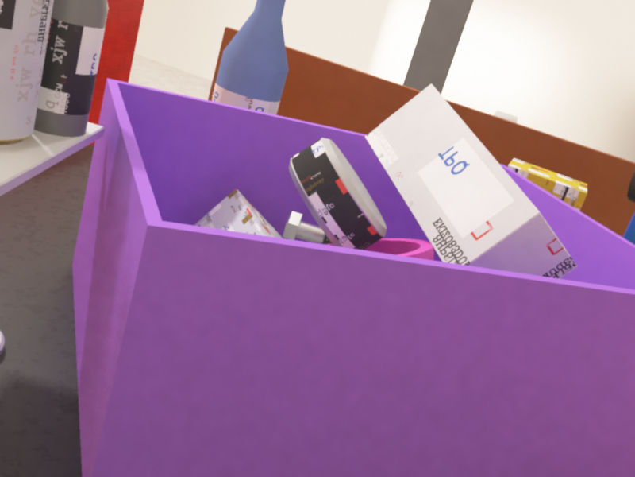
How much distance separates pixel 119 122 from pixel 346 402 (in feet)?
0.762

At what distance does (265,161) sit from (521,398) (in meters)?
0.313

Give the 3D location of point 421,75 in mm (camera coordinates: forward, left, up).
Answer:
(2484, -358, 561)

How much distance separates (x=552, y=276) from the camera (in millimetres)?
516

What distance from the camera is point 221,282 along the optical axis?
35.2 cm

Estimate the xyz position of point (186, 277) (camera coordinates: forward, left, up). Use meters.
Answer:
(0.345, 0.063, -0.019)

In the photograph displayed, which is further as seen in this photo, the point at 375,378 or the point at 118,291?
the point at 375,378

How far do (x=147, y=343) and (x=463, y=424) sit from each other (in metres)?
0.209

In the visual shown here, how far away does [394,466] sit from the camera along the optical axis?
444 millimetres

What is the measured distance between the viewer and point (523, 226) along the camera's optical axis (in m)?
0.475

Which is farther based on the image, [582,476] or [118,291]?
[582,476]

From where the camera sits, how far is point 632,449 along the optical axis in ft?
1.684

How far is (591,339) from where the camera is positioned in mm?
452

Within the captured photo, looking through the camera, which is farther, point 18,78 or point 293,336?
point 18,78

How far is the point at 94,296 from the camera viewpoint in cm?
46.6

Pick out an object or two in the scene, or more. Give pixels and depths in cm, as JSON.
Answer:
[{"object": "box", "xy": [463, 192], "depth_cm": 52.0}]

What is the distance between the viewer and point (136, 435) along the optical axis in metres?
0.373

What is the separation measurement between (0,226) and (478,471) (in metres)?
0.475
